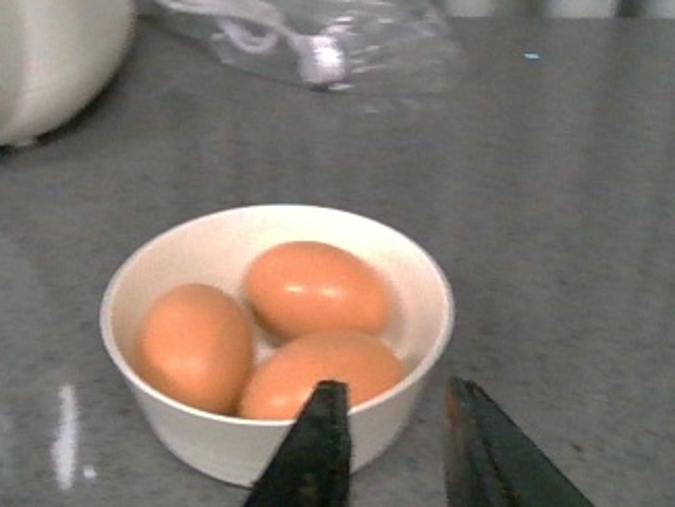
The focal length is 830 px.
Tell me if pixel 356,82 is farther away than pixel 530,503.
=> yes
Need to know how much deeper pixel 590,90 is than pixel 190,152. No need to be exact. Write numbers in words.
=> eight centimetres
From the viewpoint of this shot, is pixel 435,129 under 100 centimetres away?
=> yes
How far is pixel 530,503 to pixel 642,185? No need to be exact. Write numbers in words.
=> forty centimetres
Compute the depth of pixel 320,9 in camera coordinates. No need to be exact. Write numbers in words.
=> fifty-four centimetres
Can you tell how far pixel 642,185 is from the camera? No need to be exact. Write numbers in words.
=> forty-five centimetres
